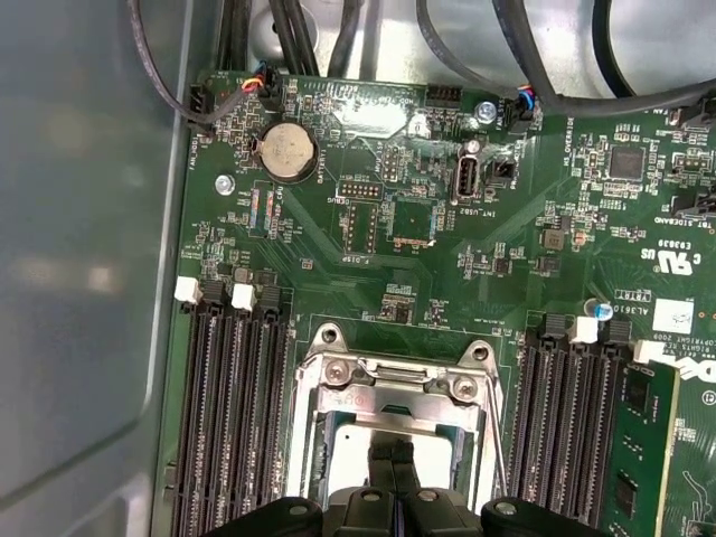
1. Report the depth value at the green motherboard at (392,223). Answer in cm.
16.5 cm
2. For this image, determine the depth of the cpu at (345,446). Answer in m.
0.158 m
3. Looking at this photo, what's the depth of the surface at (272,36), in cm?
18.1 cm
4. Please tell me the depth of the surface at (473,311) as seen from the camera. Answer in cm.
16.3 cm
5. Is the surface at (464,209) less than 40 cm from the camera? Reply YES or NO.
YES
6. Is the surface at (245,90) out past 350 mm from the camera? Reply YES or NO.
NO
